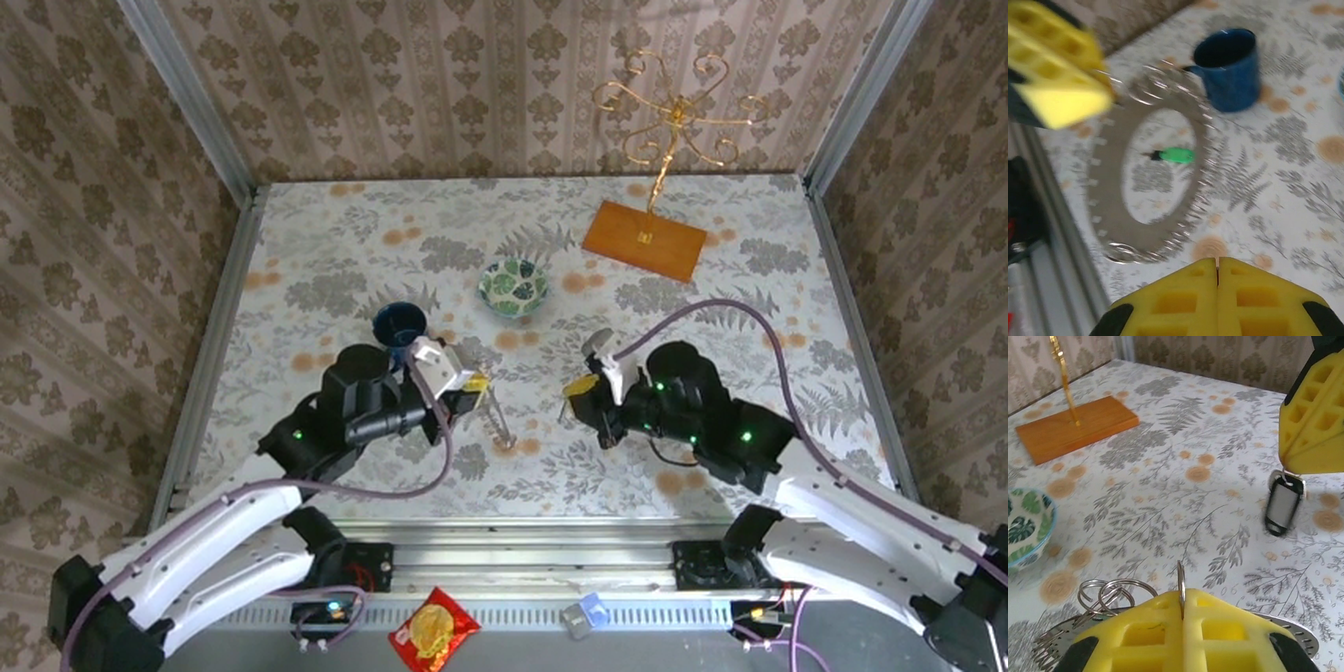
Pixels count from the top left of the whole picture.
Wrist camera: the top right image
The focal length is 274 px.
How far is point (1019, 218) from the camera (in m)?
0.378
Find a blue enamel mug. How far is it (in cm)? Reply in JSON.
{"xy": [1228, 67], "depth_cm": 33.3}
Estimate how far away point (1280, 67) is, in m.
0.440
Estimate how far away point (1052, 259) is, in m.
0.342
